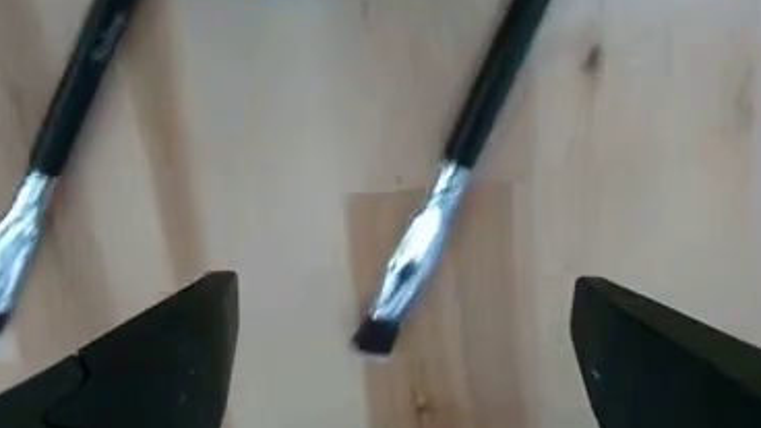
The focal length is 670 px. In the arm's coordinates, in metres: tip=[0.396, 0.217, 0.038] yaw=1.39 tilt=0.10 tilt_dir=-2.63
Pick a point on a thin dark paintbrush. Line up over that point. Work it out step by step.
Thin dark paintbrush: at (414, 259)
Going straight down, the gripper lands at: (402, 212)
Error right in the image ~ 0.003 m
Error up in the image ~ -0.011 m
Image right, in the arm's axes = (cos(yaw), sin(yaw)) = (cos(1.39), sin(1.39)) = (0.180, 0.984)
Image up, in the arm's axes = (-sin(yaw), cos(yaw)) = (-0.984, 0.180)
Move = error right * image right + error up * image up = 0.003 * (0.180, 0.984) + (-0.011) * (-0.984, 0.180) = (0.011, 0.001) m
New position = tip + move = (0.396, 0.217) + (0.011, 0.001) = (0.407, 0.218) m
Distance to move = sqrt(0.011**2 + 0.001**2) = 0.011 m
Already lined up (within 0.02 m)? 0.011 < 0.02, so yes
